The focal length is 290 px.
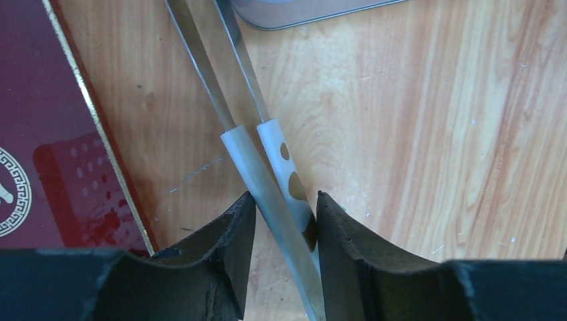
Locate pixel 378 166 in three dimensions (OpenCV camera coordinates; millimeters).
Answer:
(50, 2, 163)

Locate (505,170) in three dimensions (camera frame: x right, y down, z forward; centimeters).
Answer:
(12.9, 0.4, 17.1)

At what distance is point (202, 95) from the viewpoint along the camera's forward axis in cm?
14.7

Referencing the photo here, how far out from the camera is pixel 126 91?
0.470ft

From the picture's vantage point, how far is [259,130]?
0.143m

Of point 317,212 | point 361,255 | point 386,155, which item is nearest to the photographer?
point 361,255

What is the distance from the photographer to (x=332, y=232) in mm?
96

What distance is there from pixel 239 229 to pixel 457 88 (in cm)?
14.0

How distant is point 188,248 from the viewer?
7.7 cm

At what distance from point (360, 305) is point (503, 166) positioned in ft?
0.518

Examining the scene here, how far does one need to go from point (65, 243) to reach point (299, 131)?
0.463ft

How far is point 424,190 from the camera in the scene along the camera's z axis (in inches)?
6.66

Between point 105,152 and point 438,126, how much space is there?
0.178 m

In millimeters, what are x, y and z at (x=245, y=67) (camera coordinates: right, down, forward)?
(-22, -48, 145)

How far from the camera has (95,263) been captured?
33 mm

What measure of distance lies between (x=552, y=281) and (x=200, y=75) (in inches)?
5.73

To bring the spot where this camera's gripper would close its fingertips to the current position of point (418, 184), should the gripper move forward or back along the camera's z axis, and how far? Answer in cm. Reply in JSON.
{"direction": "forward", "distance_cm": 1.9}

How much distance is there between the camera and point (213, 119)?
0.150 meters

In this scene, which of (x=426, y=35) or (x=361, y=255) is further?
(x=426, y=35)

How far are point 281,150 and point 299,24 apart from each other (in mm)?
63

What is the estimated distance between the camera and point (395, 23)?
14.7 centimetres

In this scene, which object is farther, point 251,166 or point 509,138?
point 509,138

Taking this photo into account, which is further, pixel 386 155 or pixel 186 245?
pixel 386 155

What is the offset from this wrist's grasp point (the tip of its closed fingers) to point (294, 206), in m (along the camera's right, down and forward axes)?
(0.004, 0.005, 0.002)

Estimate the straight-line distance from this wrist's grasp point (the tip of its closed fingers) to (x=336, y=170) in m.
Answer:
0.034

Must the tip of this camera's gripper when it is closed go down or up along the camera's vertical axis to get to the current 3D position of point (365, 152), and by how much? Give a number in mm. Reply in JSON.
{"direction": "up", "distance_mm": 24}

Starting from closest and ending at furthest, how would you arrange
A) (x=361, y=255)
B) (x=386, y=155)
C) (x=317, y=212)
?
(x=361, y=255), (x=317, y=212), (x=386, y=155)
